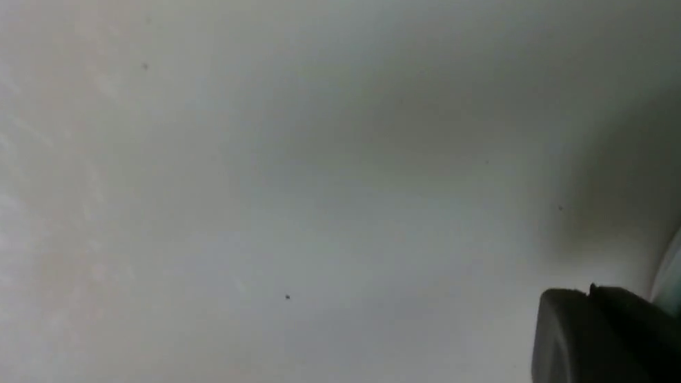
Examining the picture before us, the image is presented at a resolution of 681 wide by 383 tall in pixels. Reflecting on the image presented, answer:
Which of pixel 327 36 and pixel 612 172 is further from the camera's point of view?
pixel 612 172

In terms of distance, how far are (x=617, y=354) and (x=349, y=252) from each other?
47 mm

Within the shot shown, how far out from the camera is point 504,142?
11.5cm

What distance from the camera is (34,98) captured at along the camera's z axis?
0.295 feet

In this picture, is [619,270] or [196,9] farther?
[619,270]

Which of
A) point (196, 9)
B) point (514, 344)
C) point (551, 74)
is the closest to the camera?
point (196, 9)

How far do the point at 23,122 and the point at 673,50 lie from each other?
0.378 feet

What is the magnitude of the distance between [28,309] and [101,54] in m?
0.043

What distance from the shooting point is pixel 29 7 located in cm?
8.6

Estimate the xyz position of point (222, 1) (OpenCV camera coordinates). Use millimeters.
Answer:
(-17, -28, 92)

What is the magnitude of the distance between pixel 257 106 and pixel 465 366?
7.4 centimetres

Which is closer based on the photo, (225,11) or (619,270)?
(225,11)

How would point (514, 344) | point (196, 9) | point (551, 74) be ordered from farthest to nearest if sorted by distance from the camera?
point (514, 344) → point (551, 74) → point (196, 9)

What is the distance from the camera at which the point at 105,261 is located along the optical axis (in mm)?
102

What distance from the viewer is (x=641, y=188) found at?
0.132 metres

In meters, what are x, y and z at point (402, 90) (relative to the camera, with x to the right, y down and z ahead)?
(0.011, -0.017, 0.105)

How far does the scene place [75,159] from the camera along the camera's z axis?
3.72 inches

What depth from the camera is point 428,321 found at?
0.413ft

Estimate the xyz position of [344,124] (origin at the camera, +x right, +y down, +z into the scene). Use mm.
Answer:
(1, -11, 104)

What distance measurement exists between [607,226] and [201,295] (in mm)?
85

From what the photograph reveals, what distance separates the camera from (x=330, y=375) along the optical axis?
0.406 ft

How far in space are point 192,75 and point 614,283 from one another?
0.334ft

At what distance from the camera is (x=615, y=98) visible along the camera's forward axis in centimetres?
11.9
